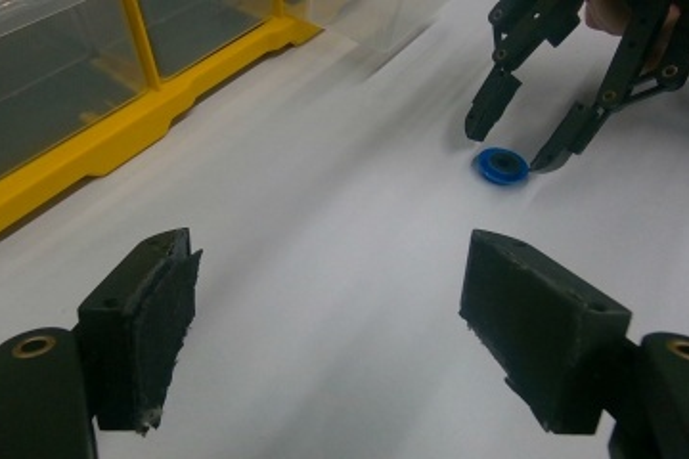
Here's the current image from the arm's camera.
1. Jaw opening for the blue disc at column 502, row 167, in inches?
It measures about 1.2 in.
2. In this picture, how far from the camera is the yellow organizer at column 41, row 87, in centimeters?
Its depth is about 21.1 cm.
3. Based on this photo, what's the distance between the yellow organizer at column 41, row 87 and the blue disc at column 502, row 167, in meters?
My estimate is 0.260 m.
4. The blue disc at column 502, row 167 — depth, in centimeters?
25.0 cm from the camera.
